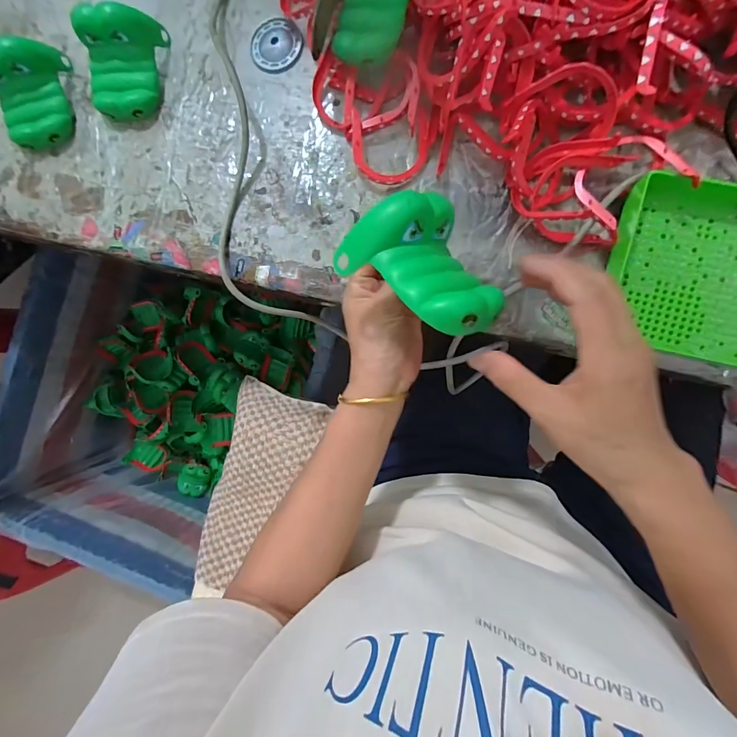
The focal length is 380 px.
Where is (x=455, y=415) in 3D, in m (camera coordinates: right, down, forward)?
(0.106, 0.056, 0.483)

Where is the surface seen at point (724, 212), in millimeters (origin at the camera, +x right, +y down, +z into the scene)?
(315, -141, 348)

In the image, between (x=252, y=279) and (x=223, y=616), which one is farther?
(x=252, y=279)

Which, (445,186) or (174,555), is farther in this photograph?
(174,555)

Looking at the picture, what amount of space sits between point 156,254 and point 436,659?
16.89 inches

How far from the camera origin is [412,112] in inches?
14.11

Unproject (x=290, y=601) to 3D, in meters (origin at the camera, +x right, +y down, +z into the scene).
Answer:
(-0.064, 0.187, 0.314)

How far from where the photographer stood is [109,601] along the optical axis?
3.905 ft

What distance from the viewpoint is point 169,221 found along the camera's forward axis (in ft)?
1.291

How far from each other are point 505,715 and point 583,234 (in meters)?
0.350

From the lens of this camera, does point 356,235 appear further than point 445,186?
No

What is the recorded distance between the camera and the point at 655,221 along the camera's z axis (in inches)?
13.87

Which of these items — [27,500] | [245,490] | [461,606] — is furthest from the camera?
[27,500]

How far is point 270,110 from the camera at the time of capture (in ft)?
1.259

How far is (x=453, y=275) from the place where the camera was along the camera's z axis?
0.242m

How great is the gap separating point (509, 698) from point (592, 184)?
400 millimetres

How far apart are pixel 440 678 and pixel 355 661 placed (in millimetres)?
46

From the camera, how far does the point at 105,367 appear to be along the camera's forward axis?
89.5 centimetres

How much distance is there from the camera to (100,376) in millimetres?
892

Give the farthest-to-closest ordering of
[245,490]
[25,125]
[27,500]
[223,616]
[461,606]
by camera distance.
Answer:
1. [27,500]
2. [245,490]
3. [25,125]
4. [223,616]
5. [461,606]

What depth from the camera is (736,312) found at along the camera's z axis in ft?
1.156

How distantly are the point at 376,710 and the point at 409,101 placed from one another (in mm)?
449

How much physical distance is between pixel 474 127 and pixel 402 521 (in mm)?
384
